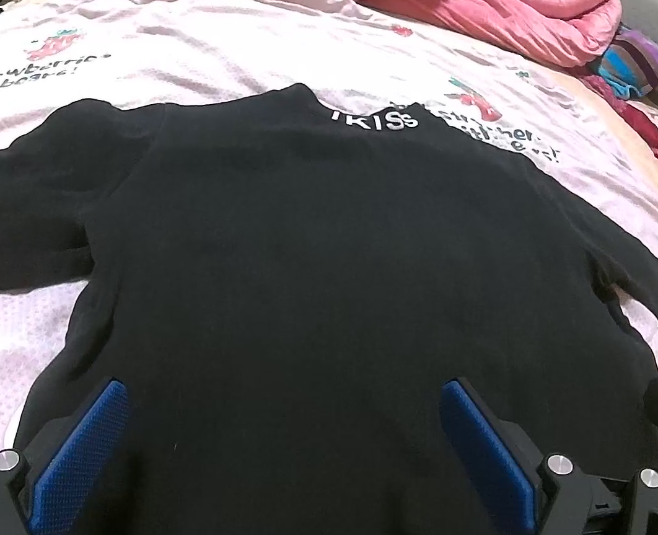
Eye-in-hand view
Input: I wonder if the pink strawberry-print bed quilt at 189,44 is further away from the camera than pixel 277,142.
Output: yes
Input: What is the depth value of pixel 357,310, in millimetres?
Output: 201 millimetres
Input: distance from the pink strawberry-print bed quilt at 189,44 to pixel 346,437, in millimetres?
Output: 426 millimetres
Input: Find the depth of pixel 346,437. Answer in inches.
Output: 6.1 inches
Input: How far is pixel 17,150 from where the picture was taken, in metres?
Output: 0.203 metres
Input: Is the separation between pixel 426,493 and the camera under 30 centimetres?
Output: yes
